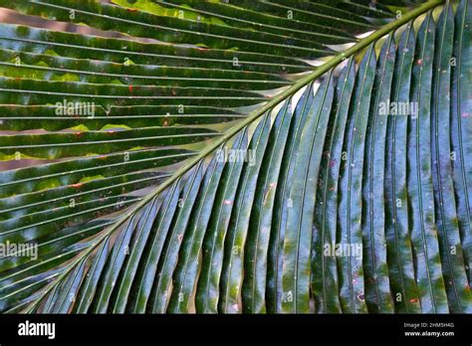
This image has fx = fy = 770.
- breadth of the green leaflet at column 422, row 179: 3.4 cm.
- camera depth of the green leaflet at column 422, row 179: 110.0 cm.
